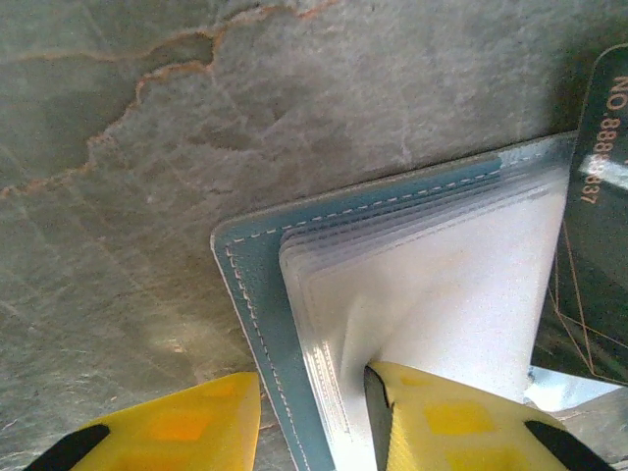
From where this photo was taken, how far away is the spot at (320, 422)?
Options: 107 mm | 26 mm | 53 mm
107 mm
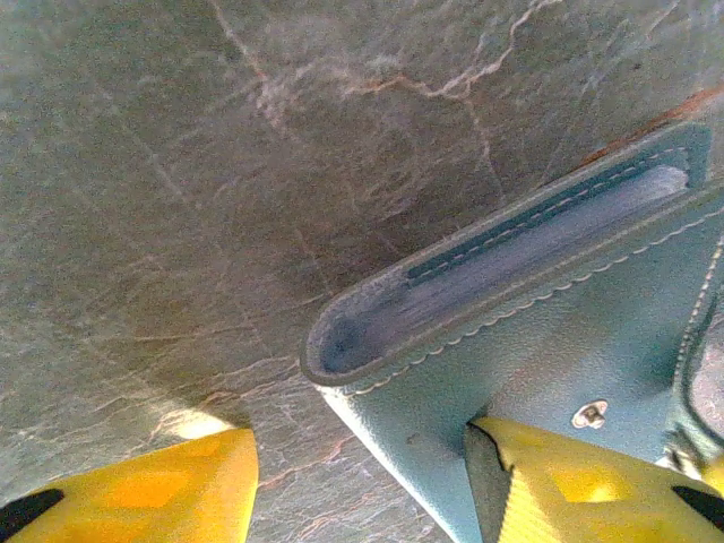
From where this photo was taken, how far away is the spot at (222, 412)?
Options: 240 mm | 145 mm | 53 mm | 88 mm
88 mm
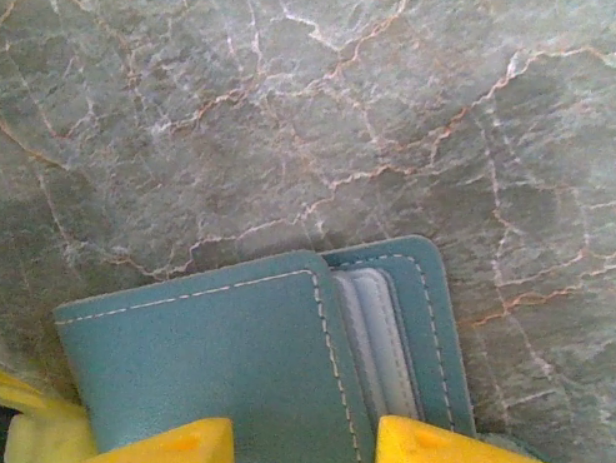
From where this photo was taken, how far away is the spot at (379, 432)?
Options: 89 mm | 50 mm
89 mm
